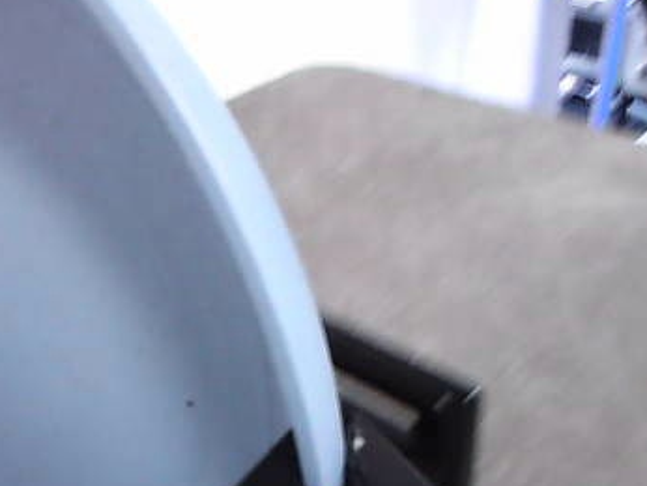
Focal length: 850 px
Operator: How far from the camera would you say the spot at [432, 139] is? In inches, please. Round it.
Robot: 29 in
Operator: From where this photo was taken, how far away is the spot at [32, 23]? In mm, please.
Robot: 129 mm
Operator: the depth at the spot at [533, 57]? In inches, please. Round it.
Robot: 52 in
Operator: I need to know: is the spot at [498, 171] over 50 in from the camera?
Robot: Nope
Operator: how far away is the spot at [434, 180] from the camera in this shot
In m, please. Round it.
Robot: 0.67 m
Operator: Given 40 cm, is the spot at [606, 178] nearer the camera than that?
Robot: Nope
